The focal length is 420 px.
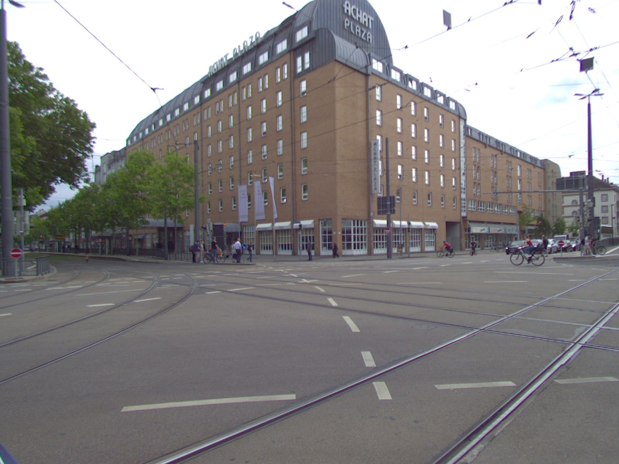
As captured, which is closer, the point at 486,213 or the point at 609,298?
the point at 609,298

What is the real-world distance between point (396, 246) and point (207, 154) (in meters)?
32.1

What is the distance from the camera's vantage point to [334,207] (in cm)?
4196

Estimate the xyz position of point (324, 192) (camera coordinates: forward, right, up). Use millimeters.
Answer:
(43159, 1573, 3942)

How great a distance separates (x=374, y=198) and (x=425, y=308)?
124ft

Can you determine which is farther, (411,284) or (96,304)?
(411,284)

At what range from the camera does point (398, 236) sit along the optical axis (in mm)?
50206

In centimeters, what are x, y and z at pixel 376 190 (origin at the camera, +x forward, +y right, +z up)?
(4539, 727, 436)

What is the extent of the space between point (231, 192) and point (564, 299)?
2031 inches

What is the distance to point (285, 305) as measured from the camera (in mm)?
10011

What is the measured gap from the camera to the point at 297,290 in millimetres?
13121

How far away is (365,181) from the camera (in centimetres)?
4557

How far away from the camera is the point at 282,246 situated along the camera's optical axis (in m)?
48.9

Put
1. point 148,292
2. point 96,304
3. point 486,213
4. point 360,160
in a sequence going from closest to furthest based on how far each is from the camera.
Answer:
point 96,304 → point 148,292 → point 360,160 → point 486,213

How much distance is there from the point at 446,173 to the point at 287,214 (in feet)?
84.2

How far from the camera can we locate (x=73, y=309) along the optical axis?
10.2 metres

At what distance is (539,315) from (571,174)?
3200cm

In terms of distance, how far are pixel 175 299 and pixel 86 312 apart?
8.12ft

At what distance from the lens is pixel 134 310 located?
32.7 feet

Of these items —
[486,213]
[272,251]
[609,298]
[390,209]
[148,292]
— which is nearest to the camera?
[609,298]

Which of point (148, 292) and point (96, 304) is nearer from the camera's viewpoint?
point (96, 304)

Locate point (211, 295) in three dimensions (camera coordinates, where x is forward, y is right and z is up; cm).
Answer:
(1241, -284, -179)

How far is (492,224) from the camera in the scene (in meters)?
72.2
